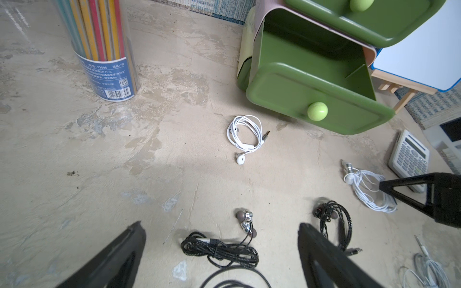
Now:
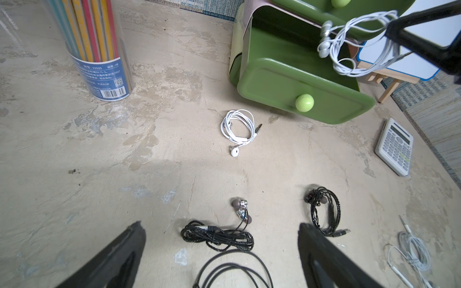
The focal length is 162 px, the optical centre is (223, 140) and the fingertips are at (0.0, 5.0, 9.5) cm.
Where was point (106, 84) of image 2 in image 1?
[111, 84]
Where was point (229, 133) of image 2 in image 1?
[235, 139]
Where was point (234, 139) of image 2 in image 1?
[240, 145]
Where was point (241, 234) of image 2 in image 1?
[245, 249]
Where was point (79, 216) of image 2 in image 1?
[75, 222]
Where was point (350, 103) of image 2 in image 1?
[367, 113]
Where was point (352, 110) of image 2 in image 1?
[368, 120]
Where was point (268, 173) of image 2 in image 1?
[275, 184]
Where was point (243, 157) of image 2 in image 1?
[249, 165]
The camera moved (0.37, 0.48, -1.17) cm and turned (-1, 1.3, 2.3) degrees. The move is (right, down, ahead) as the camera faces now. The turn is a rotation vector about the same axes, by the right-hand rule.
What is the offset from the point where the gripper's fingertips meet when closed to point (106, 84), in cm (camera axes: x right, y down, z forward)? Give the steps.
In image 1: (111, 84)
Lens distortion: small
With the camera's turn undone = (111, 84) rotated by (1, -1.3, -2.3) degrees = (102, 85)
Parallax in x = 102 - 106 = -4 px, too small to triangulate
Estimated depth ~ 22.8 cm
Right of the camera ~ -16.4 cm
Down from the camera ~ -7.4 cm
From the fingertips = (right, down, depth) - fingertips = (-16.4, -7.4, 22.8) - (0.0, 5.0, 9.5) = (-16.4, -12.4, 13.3) cm
Would closing now pinch that exact spot? no
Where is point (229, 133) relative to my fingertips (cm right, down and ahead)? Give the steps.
In image 1: (235, 139)
Lens distortion: small
With the camera's turn undone = (235, 139) rotated by (1, -1.3, -2.3) degrees = (231, 136)
Parallax in y = 136 - 133 = 3 px, too small to triangulate
Estimated depth ~ 28.0 cm
Right of the camera = (x - centre x) * depth / focal length = (229 - 223) * 28.0 / 162 = 1.0 cm
Down from the camera = (y - centre y) * depth / focal length = (133 - 140) * 28.0 / 162 = -1.2 cm
From the fingertips = (right, down, depth) - fingertips = (1.0, -1.2, 28.0) - (0.0, 5.0, 9.5) = (1.0, -6.2, 18.5) cm
Would closing now pinch that exact spot? no
